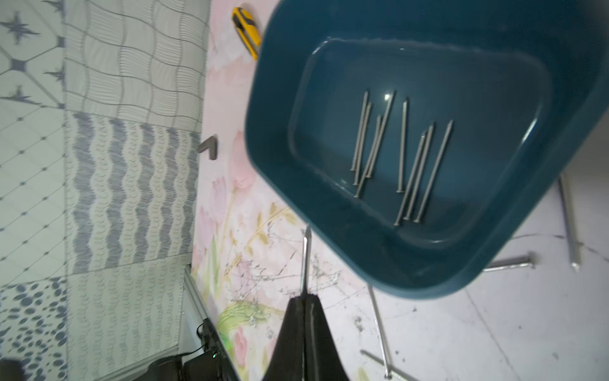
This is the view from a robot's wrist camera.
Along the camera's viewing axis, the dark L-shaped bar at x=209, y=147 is 19.2 inches out.
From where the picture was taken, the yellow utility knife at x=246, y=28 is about 13.7 inches away.
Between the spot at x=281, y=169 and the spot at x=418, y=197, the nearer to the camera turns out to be the spot at x=418, y=197.
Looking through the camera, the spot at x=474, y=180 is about 5.7 inches away.
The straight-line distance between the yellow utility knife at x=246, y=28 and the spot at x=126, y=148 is 15.8 inches.
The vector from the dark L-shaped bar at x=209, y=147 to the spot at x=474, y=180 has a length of 19.0 inches.
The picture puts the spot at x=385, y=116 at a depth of 7.4 inches.
